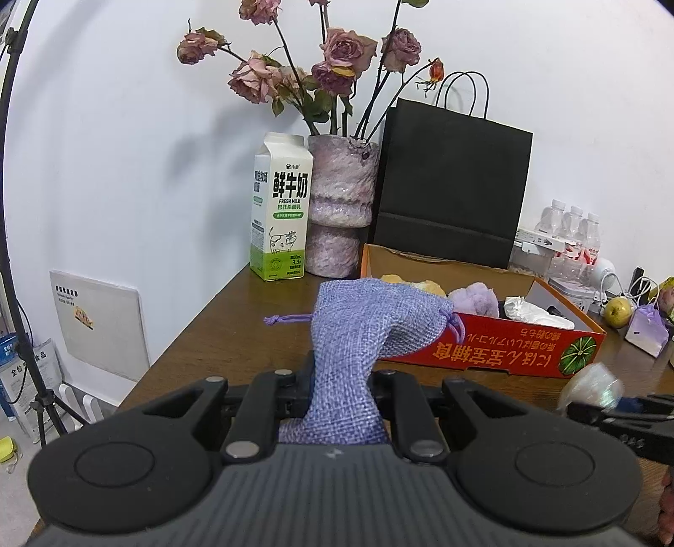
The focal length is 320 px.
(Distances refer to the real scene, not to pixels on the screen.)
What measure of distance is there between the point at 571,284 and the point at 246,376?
0.64 m

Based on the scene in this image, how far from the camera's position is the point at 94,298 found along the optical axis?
0.72 metres

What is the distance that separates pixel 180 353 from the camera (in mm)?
288

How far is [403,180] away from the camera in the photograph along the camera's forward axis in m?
0.49

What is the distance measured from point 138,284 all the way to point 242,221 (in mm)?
354

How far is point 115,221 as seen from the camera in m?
0.65

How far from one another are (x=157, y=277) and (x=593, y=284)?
1072 millimetres

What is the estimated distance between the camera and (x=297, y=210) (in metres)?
0.48

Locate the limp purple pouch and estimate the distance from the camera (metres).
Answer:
(371,333), 0.126 metres

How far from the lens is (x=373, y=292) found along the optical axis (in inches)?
6.03

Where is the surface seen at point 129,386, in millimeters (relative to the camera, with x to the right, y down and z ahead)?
(-662, 341, 815)

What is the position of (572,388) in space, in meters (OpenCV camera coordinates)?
(0.217, 0.099, 0.214)

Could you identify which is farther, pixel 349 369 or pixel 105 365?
pixel 105 365

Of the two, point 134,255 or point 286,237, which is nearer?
point 286,237

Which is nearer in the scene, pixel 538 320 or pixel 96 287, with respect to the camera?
pixel 538 320

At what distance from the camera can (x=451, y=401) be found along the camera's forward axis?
0.09 m

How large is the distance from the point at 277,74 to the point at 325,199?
0.21 metres

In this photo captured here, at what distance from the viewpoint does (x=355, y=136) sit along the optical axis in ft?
1.51
